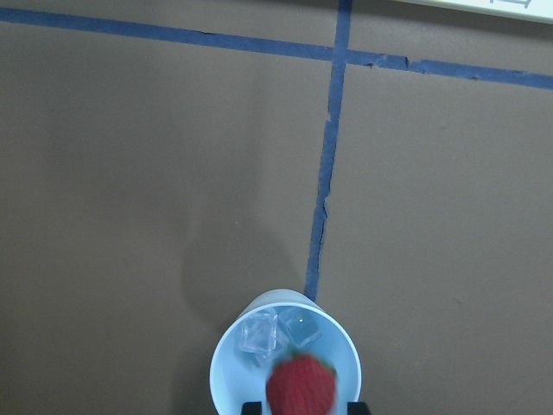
In this picture, how far from the camera is the spot at pixel <198, 262>, in mm?
284
How far off is the spot at pixel <459, 130> from whoever took this picture, in mm?
287
Could you estimate how far the spot at pixel <11, 248> is from the camera, in mm?
281
Quick one: depth of the spot at pixel <122, 271>, in mm?
283
How far away does the spot at pixel <174, 218> sit from the point where this was shot, in mm?
284
camera to the spot at pixel <181, 57> distance pls
(in mm)
282
